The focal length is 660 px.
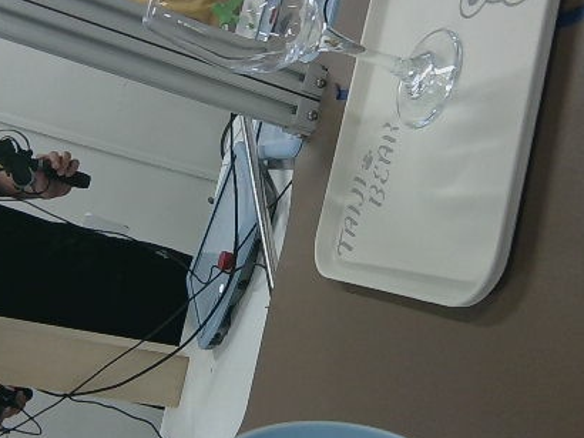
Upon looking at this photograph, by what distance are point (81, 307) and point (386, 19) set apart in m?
1.108

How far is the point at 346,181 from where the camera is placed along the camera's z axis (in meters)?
0.531

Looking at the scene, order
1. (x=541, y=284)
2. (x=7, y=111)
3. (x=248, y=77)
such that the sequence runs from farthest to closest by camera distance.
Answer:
(x=7, y=111) > (x=248, y=77) > (x=541, y=284)

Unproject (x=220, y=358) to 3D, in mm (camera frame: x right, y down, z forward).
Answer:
(-112, 216, 1033)

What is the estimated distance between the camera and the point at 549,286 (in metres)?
0.318

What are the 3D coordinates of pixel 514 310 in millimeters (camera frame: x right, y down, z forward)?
(111, 45, 335)

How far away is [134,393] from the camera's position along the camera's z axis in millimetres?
1159

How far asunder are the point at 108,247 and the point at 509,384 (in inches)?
51.97

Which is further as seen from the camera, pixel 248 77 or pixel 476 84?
pixel 248 77

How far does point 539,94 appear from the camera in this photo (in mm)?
342

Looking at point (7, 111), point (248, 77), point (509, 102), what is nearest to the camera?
point (509, 102)

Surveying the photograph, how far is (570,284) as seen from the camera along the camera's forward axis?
0.306 metres

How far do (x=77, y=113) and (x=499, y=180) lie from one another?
217.8 cm

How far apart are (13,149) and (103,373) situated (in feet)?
1.360

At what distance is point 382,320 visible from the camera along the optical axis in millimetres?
444

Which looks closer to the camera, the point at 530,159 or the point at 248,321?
the point at 530,159

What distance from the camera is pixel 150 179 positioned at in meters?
2.427

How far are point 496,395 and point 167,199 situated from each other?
219.7cm

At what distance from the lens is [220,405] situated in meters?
0.982

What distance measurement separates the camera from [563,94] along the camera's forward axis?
0.337 metres

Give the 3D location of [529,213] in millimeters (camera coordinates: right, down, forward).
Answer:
(121, -3, 341)

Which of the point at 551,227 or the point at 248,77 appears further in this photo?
the point at 248,77

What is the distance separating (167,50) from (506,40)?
11.61 inches
